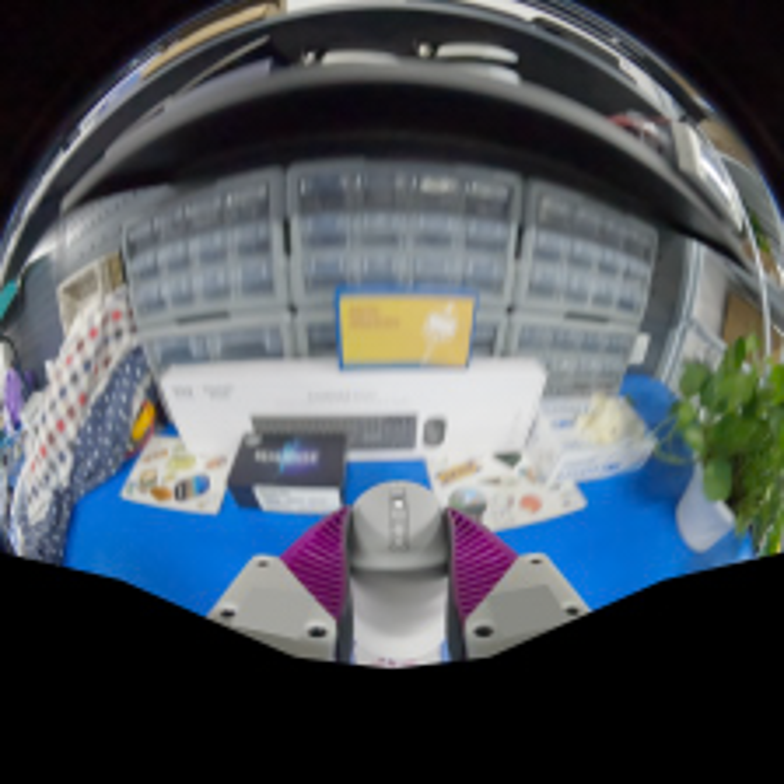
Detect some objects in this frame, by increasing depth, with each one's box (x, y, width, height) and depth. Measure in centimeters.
1. clear plastic drawer cabinet: [287, 161, 235, 147], 31.2 cm
2. clear plastic drawer cabinet: [122, 172, 165, 157], 31.3 cm
3. yellow box: [336, 290, 140, 78], 32.0 cm
4. black box: [228, 434, 118, 80], 33.2 cm
5. clear plastic drawer cabinet: [514, 182, 144, 140], 33.7 cm
6. white tissue box: [525, 402, 133, 81], 34.8 cm
7. sticker sheet: [122, 434, 109, 80], 36.0 cm
8. sticker sheet: [427, 455, 161, 77], 37.1 cm
9. clear plastic drawer cabinet: [140, 312, 154, 62], 38.0 cm
10. white keyboard box: [161, 357, 385, 105], 38.1 cm
11. clear plastic drawer cabinet: [508, 315, 129, 81], 42.8 cm

